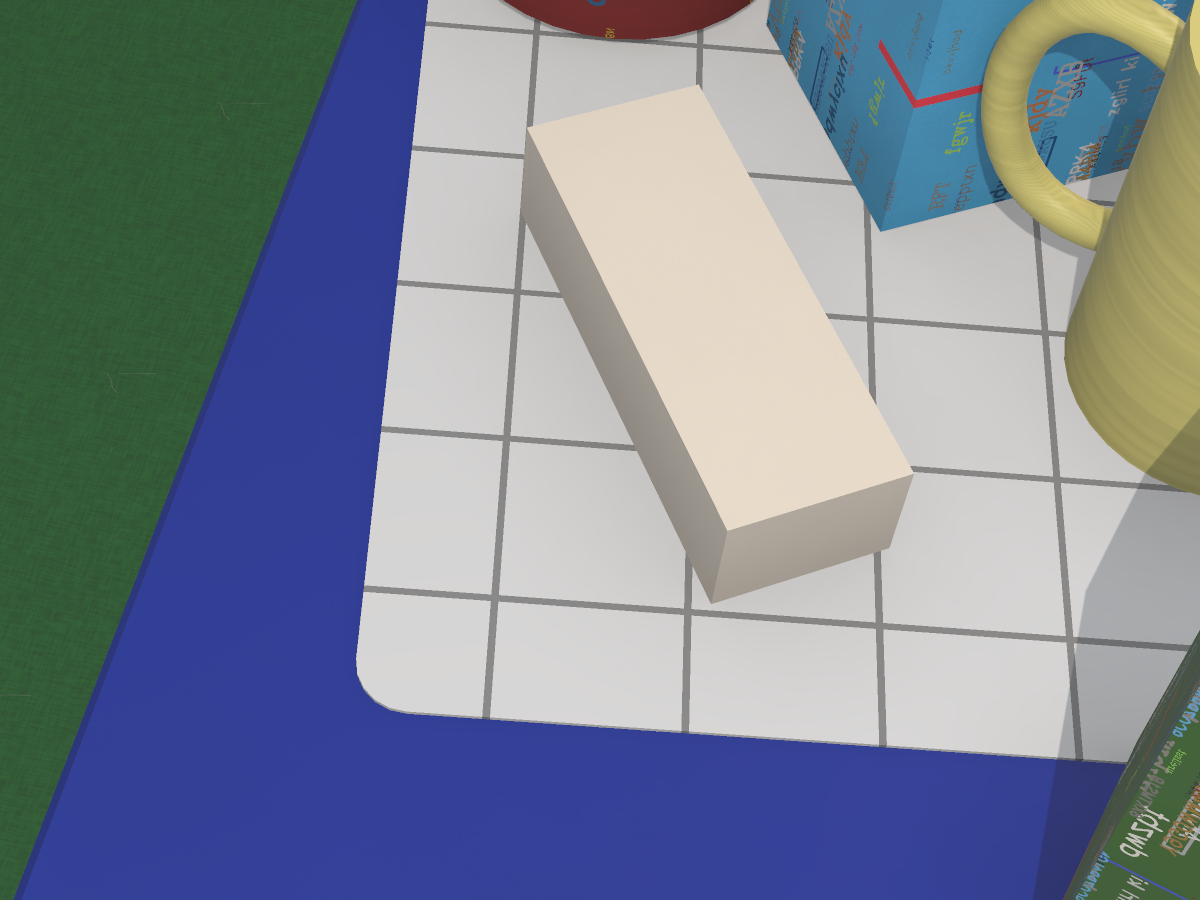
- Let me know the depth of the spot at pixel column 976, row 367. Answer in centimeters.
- About 54.1 centimetres.
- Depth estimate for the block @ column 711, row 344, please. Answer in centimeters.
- About 50.3 centimetres.
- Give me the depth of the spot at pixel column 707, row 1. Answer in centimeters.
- About 57.7 centimetres.
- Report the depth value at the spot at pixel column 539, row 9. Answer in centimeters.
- About 57.9 centimetres.
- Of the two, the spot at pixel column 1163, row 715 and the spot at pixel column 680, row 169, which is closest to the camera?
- The spot at pixel column 1163, row 715.
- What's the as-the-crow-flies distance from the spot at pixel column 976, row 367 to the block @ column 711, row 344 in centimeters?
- About 7.2 centimetres.
